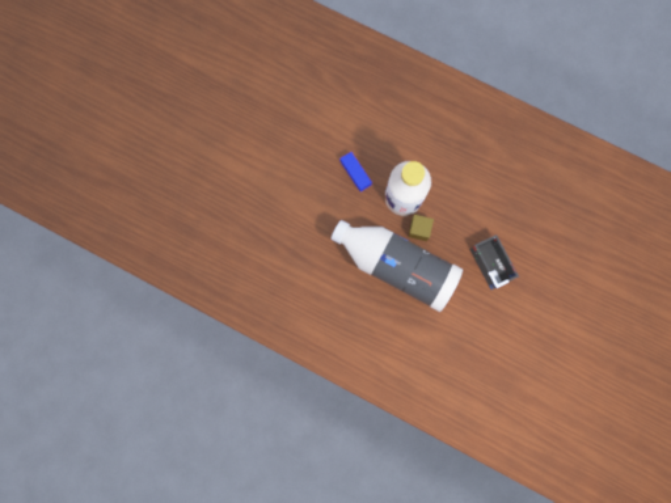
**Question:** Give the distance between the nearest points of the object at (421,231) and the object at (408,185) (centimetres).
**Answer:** approximately 0.7 centimeters

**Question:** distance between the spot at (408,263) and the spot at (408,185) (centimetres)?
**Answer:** approximately 10.6 centimeters

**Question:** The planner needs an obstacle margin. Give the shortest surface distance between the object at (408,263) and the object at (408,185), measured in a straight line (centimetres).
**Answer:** approximately 3.6 centimeters

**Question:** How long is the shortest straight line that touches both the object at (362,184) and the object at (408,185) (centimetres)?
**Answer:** approximately 2.3 centimeters

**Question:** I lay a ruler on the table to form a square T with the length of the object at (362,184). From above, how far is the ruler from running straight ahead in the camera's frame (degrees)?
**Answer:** approximately 58°

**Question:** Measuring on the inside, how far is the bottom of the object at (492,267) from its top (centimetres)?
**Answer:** approximately 3.1 centimeters

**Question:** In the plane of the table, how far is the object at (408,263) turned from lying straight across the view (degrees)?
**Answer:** approximately 29°

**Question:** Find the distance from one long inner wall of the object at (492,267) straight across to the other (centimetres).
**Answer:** approximately 2.9 centimeters

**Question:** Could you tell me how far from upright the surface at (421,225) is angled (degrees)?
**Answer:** approximately 89°

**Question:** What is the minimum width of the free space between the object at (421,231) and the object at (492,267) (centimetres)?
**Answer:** approximately 6.2 centimeters

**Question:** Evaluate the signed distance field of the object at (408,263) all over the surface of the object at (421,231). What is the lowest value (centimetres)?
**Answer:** approximately 1.3 centimeters

